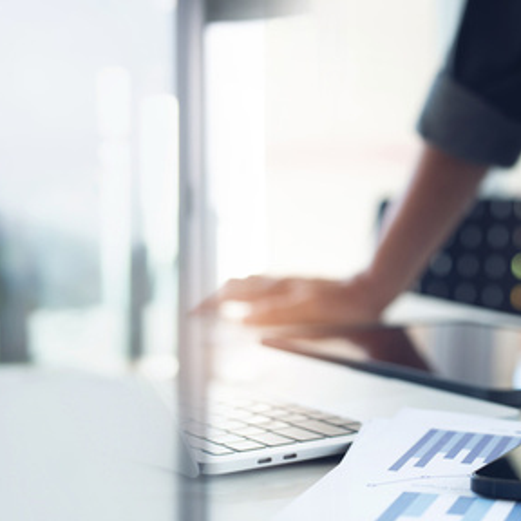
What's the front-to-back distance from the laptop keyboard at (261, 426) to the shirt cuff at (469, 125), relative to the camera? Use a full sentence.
Measured from the camera, the shirt cuff at (469, 125) sits behind the laptop keyboard at (261, 426) by 0.6 meters.
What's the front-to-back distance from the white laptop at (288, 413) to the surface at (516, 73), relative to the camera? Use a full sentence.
Measured from the camera, the surface at (516, 73) sits behind the white laptop at (288, 413) by 0.5 meters.
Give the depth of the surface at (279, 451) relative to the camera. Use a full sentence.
Seen from the camera, the surface at (279, 451) lies at a depth of 0.7 meters.
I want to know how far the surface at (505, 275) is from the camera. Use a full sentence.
The distance from the camera to the surface at (505, 275) is 1.6 meters.
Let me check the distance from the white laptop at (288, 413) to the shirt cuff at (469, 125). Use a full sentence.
The actual distance between the white laptop at (288, 413) and the shirt cuff at (469, 125) is close to 0.6 meters.
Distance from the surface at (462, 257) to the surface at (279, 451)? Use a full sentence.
A string stretched from the surface at (279, 451) to the surface at (462, 257) would measure 1.0 meters.
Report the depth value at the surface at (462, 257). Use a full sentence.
The surface at (462, 257) has a depth from the camera of 1.6 meters.
